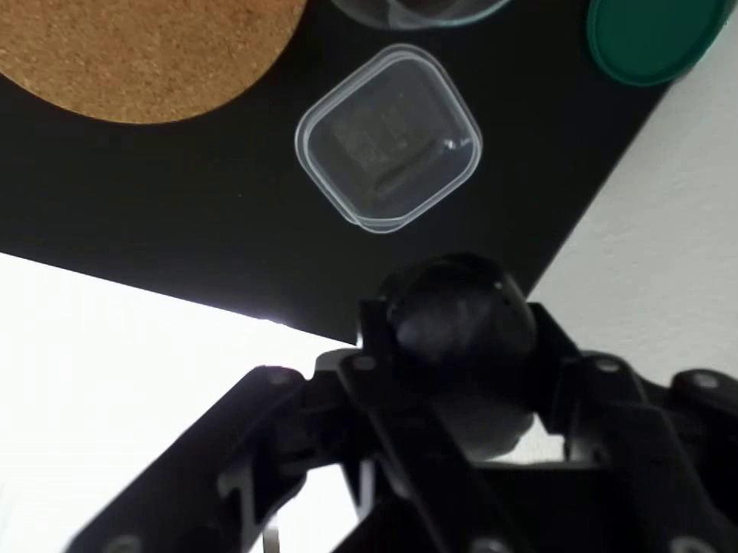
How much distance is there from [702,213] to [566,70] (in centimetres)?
11.7

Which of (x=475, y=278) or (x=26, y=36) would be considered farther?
(x=26, y=36)

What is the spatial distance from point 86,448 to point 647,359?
64.6 centimetres

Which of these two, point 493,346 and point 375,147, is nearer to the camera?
point 493,346

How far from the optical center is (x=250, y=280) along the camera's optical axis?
1.236 feet

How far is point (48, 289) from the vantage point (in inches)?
25.50

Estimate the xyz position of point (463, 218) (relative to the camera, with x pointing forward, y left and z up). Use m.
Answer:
(0.390, -0.064, 0.040)

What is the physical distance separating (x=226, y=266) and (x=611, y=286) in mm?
258

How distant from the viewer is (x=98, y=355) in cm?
66.6

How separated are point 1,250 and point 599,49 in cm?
37.7

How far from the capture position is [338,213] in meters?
0.37

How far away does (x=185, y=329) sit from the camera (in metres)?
0.66

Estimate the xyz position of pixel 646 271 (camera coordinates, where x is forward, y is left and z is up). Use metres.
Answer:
(0.367, -0.176, 0.003)

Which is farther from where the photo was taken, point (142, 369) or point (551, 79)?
point (142, 369)

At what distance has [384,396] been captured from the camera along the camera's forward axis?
0.359 ft

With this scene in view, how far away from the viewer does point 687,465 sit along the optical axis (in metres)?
0.09

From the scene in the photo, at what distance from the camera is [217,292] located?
14.80 inches

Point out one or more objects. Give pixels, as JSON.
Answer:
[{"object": "clear plastic container", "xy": [389, 140]}]
